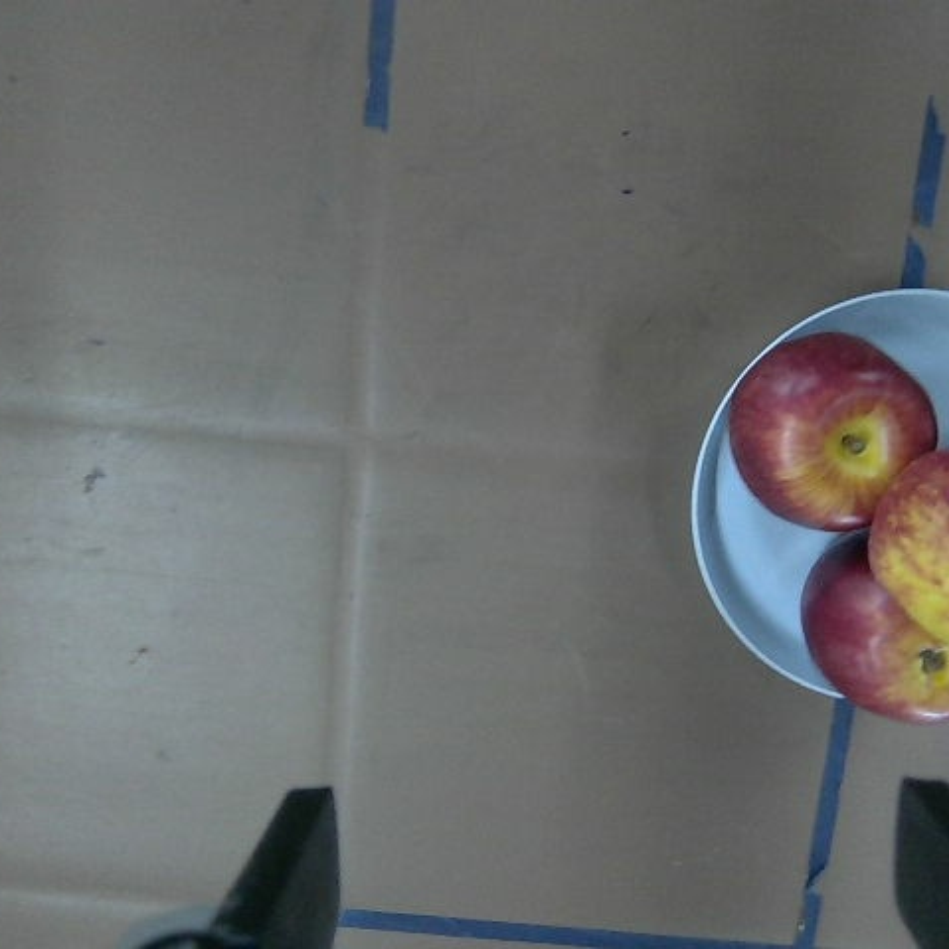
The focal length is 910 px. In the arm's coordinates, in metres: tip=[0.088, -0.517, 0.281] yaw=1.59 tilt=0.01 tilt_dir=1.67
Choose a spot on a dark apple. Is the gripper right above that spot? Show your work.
Dark apple: pixel (910, 677)
Going straight down, the gripper lands at: (568, 551)
Error right in the picture ≈ 0.124 m
Error up in the picture ≈ -0.035 m
Picture right, in the arm's axes = (cos(yaw), sin(yaw)) = (cos(1.59), sin(1.59)) = (-0.019, 1.000)
Picture up, in the arm's axes = (-sin(yaw), cos(yaw)) = (-1.000, -0.019)
Move = error right × picture right + error up × picture up = 0.124 × (-0.019, 1.000) + (-0.035) × (-1.000, -0.019) = (0.033, 0.125) m
New position = tip + move = (0.088, -0.517) + (0.033, 0.125) = (0.121, -0.392) m
Length of the move = √(0.033² + 0.125²) = 0.129 m
Lined up (within 0.02 m)? 0.129 ≥ 0.02, so no
